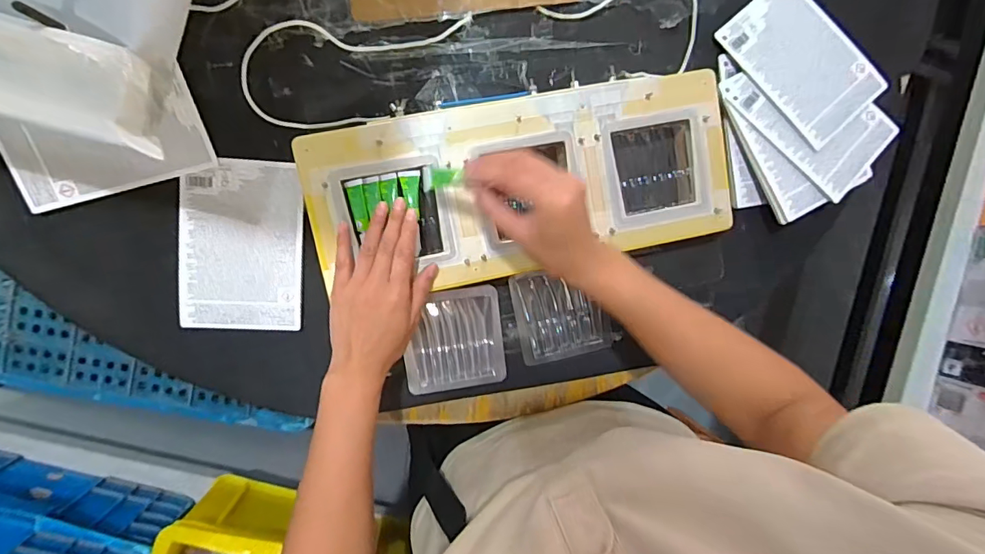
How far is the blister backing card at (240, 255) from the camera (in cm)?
48.4
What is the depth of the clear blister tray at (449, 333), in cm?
50.8
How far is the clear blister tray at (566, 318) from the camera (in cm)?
53.3
